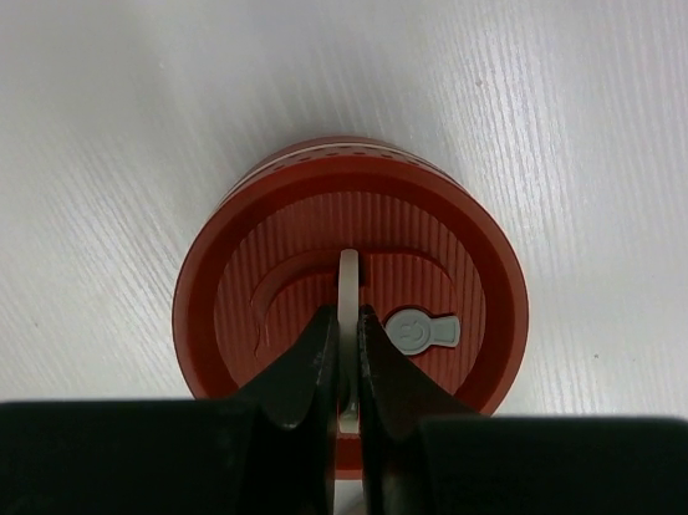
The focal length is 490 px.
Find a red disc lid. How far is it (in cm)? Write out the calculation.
Pixel: (259, 269)
Edge pixels: (184, 262), (523, 280)
Size in pixels = √((523 - 184)² + (280 - 262)²) = 339 px
True size ≈ 10.4 cm
Depth = focal length · true size / size in pixels = 490 · 10.4 / 339 = 15.0 cm
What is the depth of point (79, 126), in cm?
18.9
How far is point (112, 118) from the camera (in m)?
0.189
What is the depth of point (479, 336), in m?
0.163
